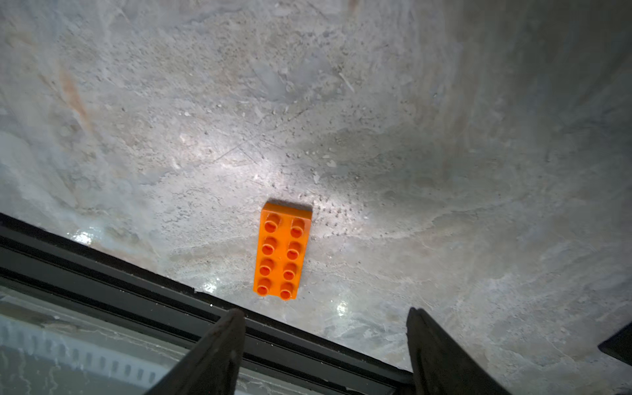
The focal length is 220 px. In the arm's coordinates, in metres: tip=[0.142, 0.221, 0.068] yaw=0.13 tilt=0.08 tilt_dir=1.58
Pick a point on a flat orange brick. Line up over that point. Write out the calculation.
Flat orange brick: pixel (281, 251)
Where the gripper would land: (322, 236)
Offset right in the picture ≈ -0.027 m
Offset up in the picture ≈ -0.006 m
Picture right, in the arm's axes = (cos(yaw), sin(yaw)) = (cos(0.13), sin(0.13)) = (0.992, 0.130)
Picture up, in the arm's axes = (-sin(yaw), cos(yaw)) = (-0.130, 0.992)
Move = offset right × picture right + offset up × picture up = -0.027 × (0.992, 0.130) + (-0.006) × (-0.130, 0.992) = (-0.026, -0.009) m
Goal = tip + move = (0.142, 0.221) + (-0.026, -0.009) = (0.116, 0.212) m
Distance to move = √((-0.026)² + (-0.009)²) = 0.028 m
Lined up already (within 0.02 m)? 0.028 ≥ 0.02, so no
